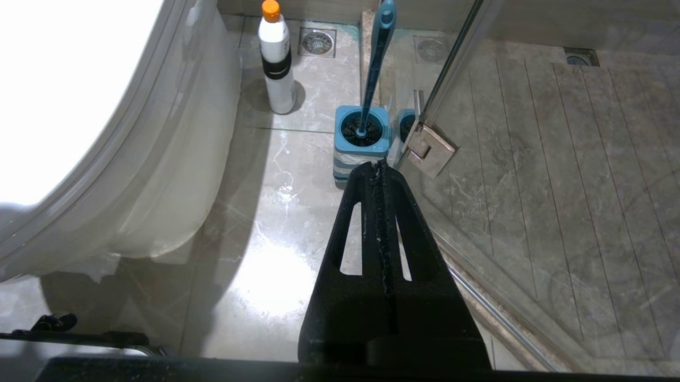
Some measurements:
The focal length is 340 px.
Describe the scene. This is a bathroom seen from above, with a shiny tiled floor, a large white rounded fixture on the left and a glass partition on the right. A white bottle with an orange cap and a blue brush in a holder stand on the floor. A black gripper reaches in from the bottom edge.
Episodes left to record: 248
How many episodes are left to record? 248 episodes
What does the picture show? A black gripper is held over a bathroom floor, pointing toward a blue brush in its holder.
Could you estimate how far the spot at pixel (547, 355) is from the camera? 24.1 in or so.
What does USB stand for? Universal Serial Bus
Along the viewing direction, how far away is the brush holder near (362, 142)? Roughly 25.0 in from the viewpoint.
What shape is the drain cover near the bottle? It is square with a round grate in the middle.
